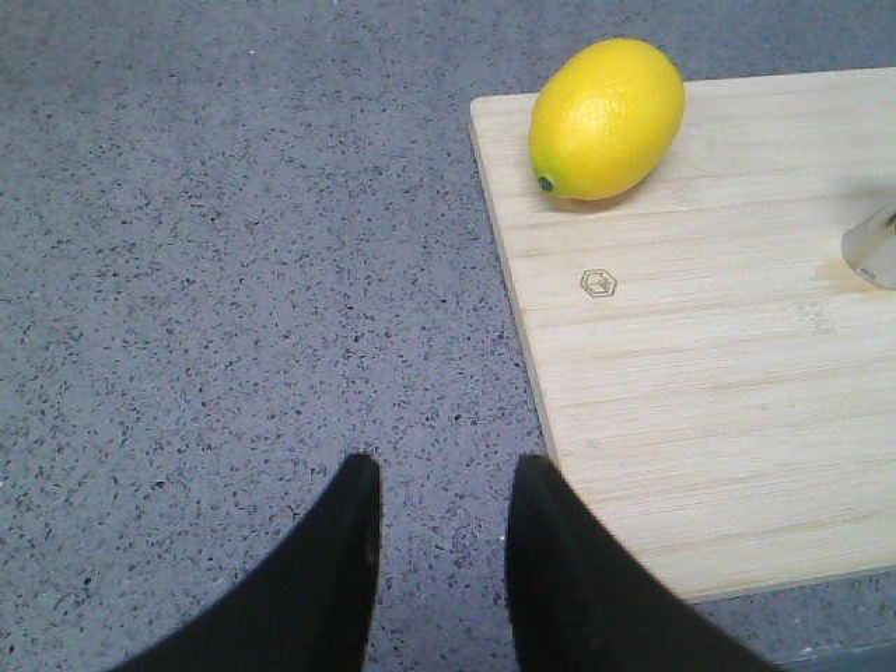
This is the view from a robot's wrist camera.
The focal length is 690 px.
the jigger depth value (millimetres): 333
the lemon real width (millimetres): 83
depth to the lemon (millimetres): 313
